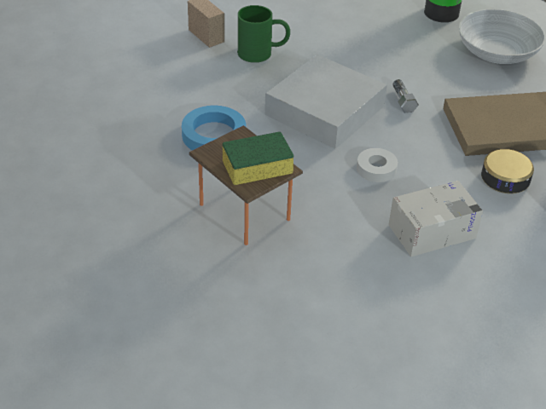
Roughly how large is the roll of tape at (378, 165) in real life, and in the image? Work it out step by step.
True size ≈ 7.0 cm
Edges: (357, 165), (397, 165)
Size in pixels = 397 − 357 = 40 px
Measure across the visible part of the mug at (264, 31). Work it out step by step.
True size ≈ 10.6 cm
Edges: (264, 7), (264, 60)
Size in pixels = 60 − 7 = 53 px
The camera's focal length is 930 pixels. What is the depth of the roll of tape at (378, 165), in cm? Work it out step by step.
Distance from the camera = focal length × true size ÷ size in pixels = 930 × 7.0 ÷ 40 = 162.8 cm
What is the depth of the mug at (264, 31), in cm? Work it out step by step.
Distance from the camera = focal length × true size ÷ size in pixels = 930 × 10.6 ÷ 53 = 186.0 cm
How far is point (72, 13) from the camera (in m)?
1.965
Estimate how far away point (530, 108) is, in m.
1.723
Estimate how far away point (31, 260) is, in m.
1.438
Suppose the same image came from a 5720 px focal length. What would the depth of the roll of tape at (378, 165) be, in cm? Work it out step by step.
Distance from the camera = focal length × true size ÷ size in pixels = 5720 × 7.0 ÷ 40 = 1001.0 cm
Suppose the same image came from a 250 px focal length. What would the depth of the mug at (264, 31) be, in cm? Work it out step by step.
Distance from the camera = focal length × true size ÷ size in pixels = 250 × 10.6 ÷ 53 = 50.0 cm
